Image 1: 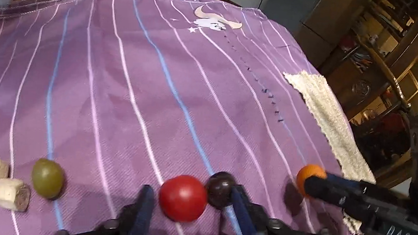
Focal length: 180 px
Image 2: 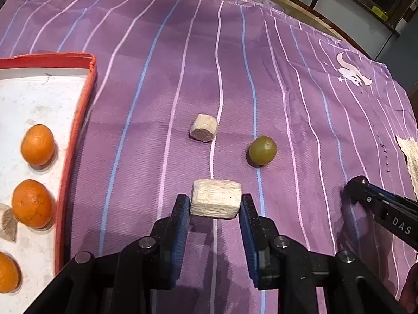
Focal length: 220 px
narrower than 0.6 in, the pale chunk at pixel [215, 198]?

no

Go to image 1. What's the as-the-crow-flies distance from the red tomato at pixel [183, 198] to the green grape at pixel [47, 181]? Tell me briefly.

Somewhere around 4 in.

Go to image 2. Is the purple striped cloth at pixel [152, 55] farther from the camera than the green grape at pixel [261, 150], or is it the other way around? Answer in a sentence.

The farther one is the purple striped cloth.

